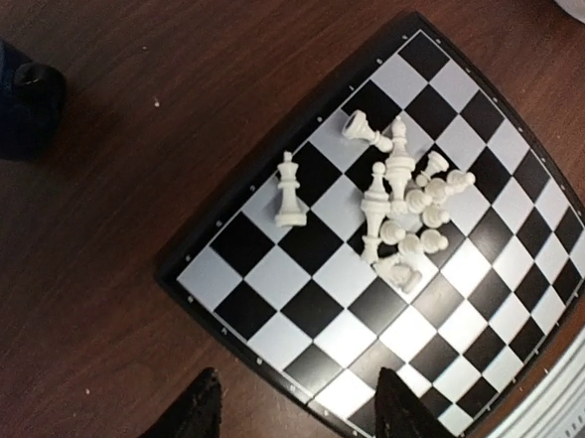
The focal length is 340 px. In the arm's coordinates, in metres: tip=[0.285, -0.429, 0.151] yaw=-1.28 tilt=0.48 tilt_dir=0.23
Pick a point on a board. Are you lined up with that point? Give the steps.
Board: at (290, 297)
Where the gripper would land: (293, 302)
Error right in the image ≈ -0.002 m
Error up in the image ≈ 0.004 m
Image right, in the arm's axes = (cos(yaw), sin(yaw)) = (cos(-1.28), sin(-1.28)) = (0.287, -0.958)
Image up, in the arm's axes = (-sin(yaw), cos(yaw)) = (0.958, 0.287)
Move = error right × image right + error up × image up = -0.002 × (0.287, -0.958) + 0.004 × (0.958, 0.287) = (0.003, 0.003) m
Target = tip + move = (0.285, -0.429) + (0.003, 0.003) = (0.288, -0.426) m
Distance to move = √(0.003² + 0.003²) = 0.004 m
Lined up (within 0.02 m)? 0.004 < 0.02, so yes
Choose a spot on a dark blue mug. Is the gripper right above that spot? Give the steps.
Dark blue mug: at (16, 92)
Where the gripper would land: (293, 302)
Error right in the image ≈ -0.187 m
Error up in the image ≈ 0.135 m
Image right, in the arm's axes = (cos(yaw), sin(yaw)) = (cos(-1.28), sin(-1.28)) = (0.287, -0.958)
Image up, in the arm's axes = (-sin(yaw), cos(yaw)) = (0.958, 0.287)
Move = error right × image right + error up × image up = -0.187 × (0.287, -0.958) + 0.135 × (0.958, 0.287) = (0.076, 0.218) m
Target = tip + move = (0.285, -0.429) + (0.076, 0.218) = (0.361, -0.211) m
Distance to move = √(0.076² + 0.218²) = 0.231 m
Lined up (within 0.02 m)? 0.231 ≥ 0.02, so no
